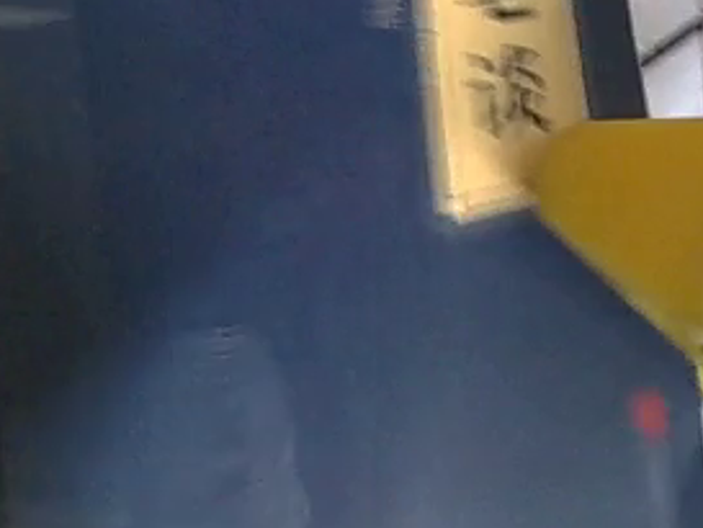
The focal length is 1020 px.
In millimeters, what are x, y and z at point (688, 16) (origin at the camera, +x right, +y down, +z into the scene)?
(95, -70, 286)

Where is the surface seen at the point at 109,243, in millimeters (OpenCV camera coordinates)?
(-31, -3, 129)

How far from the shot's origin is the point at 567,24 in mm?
167

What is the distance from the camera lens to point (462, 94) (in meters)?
0.158

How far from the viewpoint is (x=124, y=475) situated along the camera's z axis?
0.139 meters

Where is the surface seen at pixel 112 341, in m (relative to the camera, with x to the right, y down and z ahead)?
(-0.031, 0.010, 0.132)

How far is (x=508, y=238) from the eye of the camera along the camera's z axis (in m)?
0.172

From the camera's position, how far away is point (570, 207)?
0.513 feet

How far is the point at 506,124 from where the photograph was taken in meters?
0.164

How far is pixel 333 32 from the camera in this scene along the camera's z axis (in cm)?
14.0

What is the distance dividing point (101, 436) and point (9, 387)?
0.58 inches

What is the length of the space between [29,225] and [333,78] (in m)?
0.047

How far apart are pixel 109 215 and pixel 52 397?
2.5 cm

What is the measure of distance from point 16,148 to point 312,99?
0.135 feet

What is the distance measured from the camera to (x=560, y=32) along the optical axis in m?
0.166

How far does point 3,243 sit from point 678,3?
0.715ft

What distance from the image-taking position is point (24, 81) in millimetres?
119
